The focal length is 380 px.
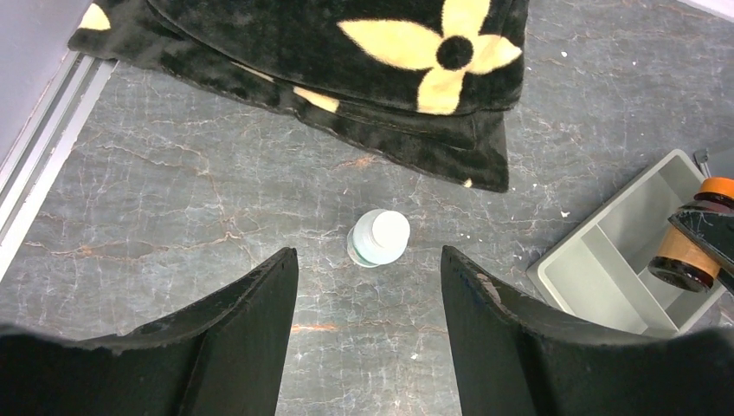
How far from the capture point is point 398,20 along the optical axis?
0.289 metres

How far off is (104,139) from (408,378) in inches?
14.56

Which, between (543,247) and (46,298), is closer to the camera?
(46,298)

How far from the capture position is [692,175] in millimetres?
412

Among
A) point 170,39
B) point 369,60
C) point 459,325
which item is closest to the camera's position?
point 459,325

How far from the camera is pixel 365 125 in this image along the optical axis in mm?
389

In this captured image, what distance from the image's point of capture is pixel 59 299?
323mm

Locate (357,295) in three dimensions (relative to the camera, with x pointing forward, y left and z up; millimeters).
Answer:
(362, 15, -84)

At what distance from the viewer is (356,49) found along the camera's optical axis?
1.002ft

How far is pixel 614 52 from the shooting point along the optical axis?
1.542 feet

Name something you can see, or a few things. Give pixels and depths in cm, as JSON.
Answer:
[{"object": "metal rail", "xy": [35, 147], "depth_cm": 35.6}, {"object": "small white bottle", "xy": [378, 237], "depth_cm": 27.6}, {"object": "tray", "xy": [606, 269], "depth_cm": 40.3}]

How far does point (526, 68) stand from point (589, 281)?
0.836 feet

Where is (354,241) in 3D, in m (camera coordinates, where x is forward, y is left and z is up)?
(0.311, 0.015, -0.027)

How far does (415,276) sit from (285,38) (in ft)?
0.805

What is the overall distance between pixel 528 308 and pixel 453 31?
10.99 inches

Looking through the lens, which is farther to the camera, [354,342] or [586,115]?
[586,115]

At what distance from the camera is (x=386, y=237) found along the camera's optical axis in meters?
0.277

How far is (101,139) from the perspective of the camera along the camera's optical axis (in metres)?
0.355
